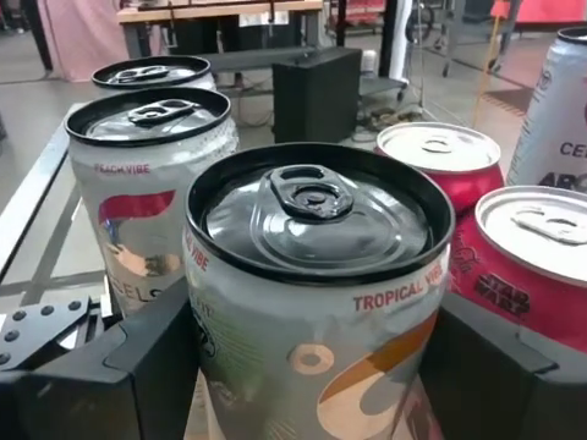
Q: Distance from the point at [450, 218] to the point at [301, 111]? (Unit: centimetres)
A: 225 cm.
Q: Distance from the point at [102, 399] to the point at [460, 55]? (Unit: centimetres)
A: 464 cm.
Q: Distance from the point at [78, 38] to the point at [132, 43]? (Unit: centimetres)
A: 182 cm.
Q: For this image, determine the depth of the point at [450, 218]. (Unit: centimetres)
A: 7 cm.
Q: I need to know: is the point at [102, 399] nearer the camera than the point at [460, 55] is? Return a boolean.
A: True
